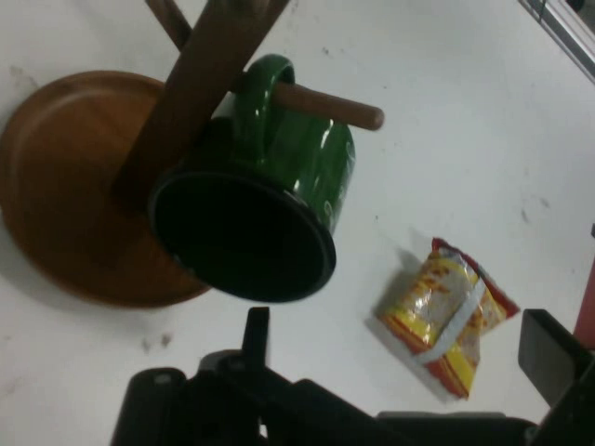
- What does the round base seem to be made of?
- Brown wood
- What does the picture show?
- A green mug hangs from a wooden stand with a round base on a white surface, with a small red and yellow packet nearby and dark gripper parts at the bottom edge.
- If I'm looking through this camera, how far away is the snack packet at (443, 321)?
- 37.9cm
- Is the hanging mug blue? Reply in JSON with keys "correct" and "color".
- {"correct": false, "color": "green"}
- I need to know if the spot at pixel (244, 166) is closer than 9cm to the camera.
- no
